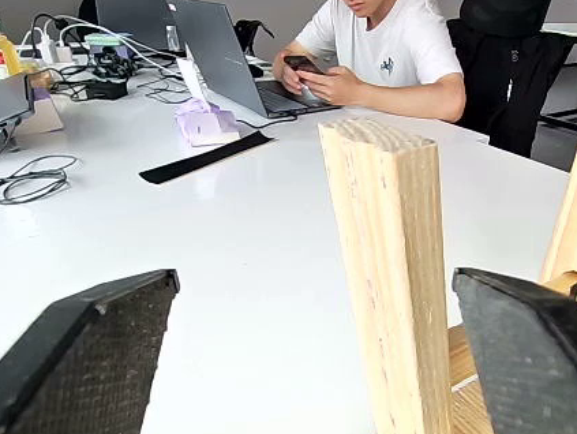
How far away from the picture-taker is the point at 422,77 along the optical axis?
0.993 metres

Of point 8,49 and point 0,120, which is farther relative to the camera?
point 8,49

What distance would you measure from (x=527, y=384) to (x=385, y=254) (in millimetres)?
74

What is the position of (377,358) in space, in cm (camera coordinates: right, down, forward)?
(3.7, 5.9, 16.8)

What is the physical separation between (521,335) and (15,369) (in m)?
0.077

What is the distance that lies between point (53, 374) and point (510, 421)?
0.074 meters

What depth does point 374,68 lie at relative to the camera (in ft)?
3.626

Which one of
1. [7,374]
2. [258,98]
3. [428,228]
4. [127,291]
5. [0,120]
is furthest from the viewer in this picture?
[258,98]

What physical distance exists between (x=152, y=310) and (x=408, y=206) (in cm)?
7.9

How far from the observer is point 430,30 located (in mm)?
993

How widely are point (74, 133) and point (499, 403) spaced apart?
2.949 feet

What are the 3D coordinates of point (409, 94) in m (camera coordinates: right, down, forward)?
(0.275, -0.273, 0.950)

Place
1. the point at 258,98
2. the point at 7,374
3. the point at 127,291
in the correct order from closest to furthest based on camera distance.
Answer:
the point at 7,374 < the point at 127,291 < the point at 258,98

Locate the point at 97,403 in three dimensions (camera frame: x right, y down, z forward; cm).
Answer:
(-3.0, 2.9, 6.4)

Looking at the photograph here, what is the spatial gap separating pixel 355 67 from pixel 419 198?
1115mm

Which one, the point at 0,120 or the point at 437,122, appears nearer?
the point at 0,120

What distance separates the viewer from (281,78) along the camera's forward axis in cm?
110.8

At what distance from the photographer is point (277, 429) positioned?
11.21 inches

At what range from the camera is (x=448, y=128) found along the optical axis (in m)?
0.894

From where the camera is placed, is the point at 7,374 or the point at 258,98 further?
the point at 258,98

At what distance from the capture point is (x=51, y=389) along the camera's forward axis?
0.181 ft

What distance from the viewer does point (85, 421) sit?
0.201ft

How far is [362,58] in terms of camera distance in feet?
3.704
